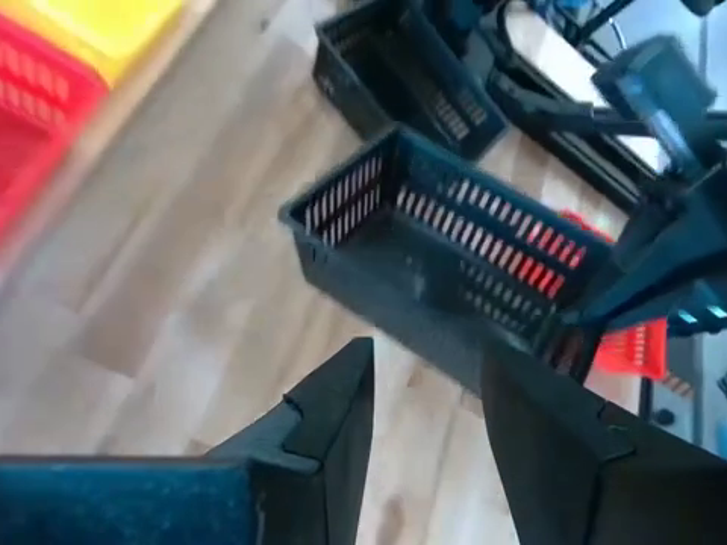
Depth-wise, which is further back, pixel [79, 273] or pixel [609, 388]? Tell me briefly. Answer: Pixel [609, 388], it's more distant.
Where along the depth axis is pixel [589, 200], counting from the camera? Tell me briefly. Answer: Depth: 54.3 cm.
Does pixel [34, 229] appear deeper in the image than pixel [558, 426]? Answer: Yes.
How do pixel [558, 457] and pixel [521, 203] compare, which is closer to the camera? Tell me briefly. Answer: Pixel [558, 457] is closer.
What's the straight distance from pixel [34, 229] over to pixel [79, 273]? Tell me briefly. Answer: Roughly 4.8 cm.
